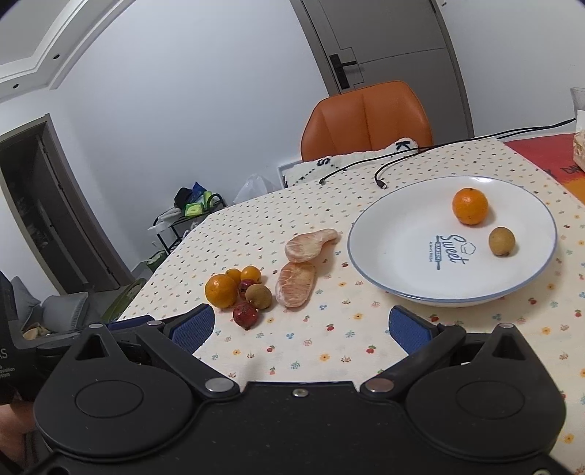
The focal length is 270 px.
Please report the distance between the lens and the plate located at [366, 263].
Approx. 0.24 m.
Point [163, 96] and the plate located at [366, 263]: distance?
Approx. 2.09 m.
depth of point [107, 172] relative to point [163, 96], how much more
Approx. 0.41 m.
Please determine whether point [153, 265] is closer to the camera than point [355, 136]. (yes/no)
No.
